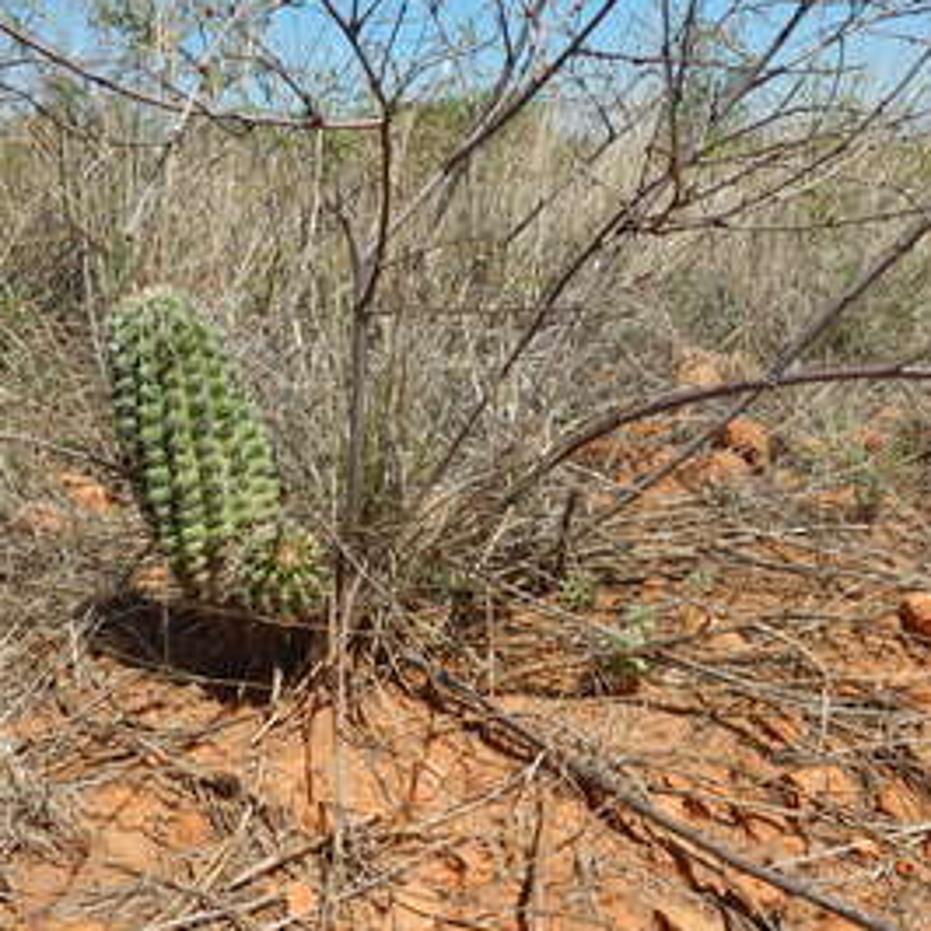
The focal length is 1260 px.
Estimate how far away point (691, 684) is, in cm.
87.2
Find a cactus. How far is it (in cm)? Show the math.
Location: (204, 463)
Opposite edges: (131, 299), (278, 617)
Span in pixels = sqrt((278 - 131)^2 + (617 - 299)^2) = 350 px
True span: about 22.2 cm
Distance = focal length * true span / span in pixels = 1260 * 22.2 / 350 = 79.9 cm
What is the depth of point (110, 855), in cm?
72.0
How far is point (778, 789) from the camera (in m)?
0.78
